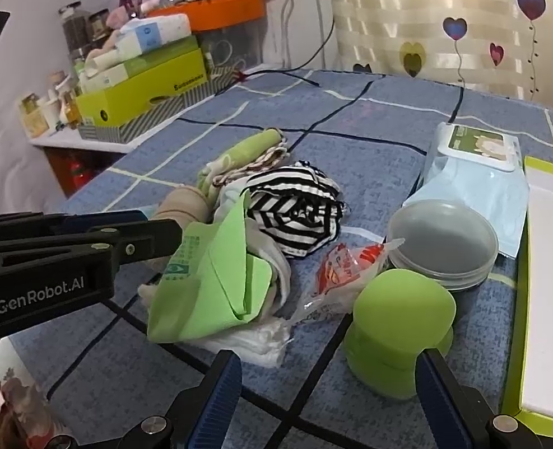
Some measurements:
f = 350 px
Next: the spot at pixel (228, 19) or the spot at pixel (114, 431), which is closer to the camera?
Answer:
The spot at pixel (114, 431).
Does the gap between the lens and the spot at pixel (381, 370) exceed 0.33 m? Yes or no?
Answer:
No.
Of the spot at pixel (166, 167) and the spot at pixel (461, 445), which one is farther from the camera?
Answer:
The spot at pixel (166, 167).
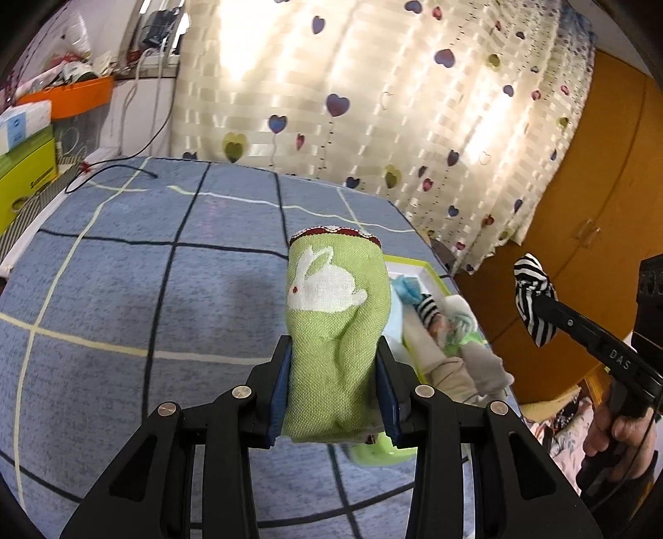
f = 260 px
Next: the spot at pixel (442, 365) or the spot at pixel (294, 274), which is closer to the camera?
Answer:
The spot at pixel (294, 274).
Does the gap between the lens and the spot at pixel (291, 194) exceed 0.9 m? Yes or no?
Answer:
No.
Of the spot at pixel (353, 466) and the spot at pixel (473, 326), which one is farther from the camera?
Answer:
The spot at pixel (473, 326).
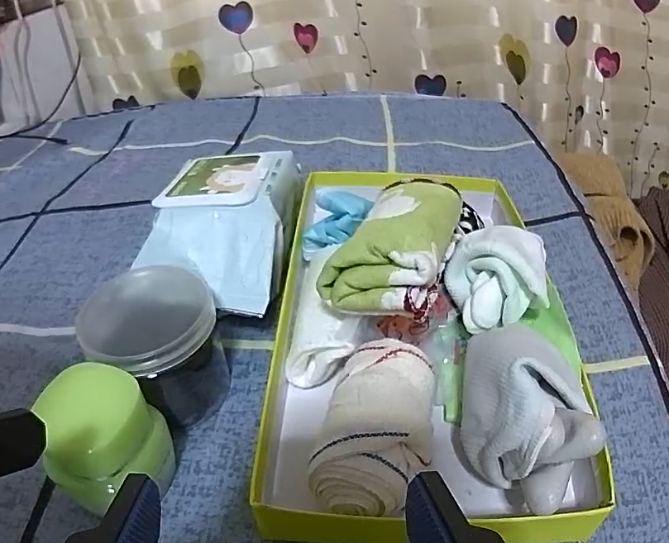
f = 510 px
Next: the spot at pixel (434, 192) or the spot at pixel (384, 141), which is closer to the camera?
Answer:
The spot at pixel (434, 192).
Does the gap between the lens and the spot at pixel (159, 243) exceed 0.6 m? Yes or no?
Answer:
No.
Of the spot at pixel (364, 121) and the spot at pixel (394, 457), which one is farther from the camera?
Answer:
The spot at pixel (364, 121).
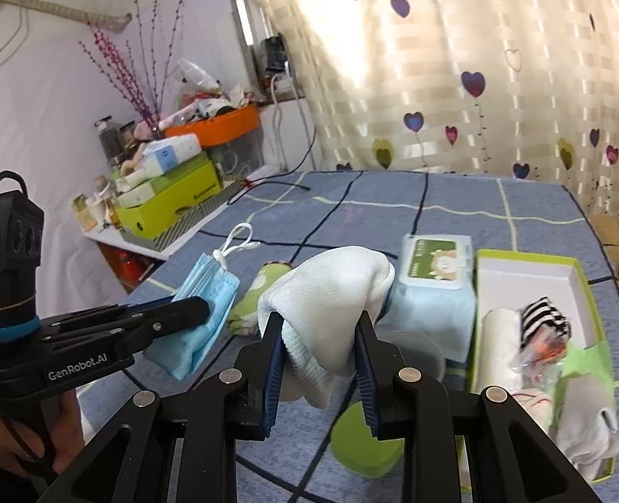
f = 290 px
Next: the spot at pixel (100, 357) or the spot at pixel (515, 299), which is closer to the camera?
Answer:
The spot at pixel (100, 357).
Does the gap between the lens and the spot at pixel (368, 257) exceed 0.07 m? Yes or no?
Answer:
Yes.
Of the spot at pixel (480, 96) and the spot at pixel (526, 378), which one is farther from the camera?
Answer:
The spot at pixel (480, 96).
